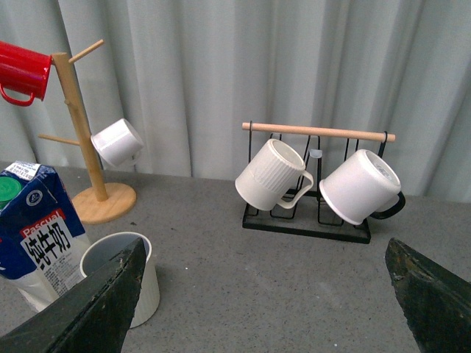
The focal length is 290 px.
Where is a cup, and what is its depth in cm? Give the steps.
Position in the image: (274, 170)
Edges: (253, 206), (297, 154)
Span in the image = sqrt((297 - 253)**2 + (206 - 154)**2) = 68 px
Actual span ~ 11.2 cm
Distance = focal length * actual span / span in the image = 290 * 11.2 / 68 = 47.8 cm
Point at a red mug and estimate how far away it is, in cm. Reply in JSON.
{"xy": [25, 69], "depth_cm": 41.3}
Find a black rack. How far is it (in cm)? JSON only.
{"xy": [311, 218], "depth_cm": 55.6}
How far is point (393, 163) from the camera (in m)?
0.643
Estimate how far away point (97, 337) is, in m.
0.071
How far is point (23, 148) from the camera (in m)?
0.731
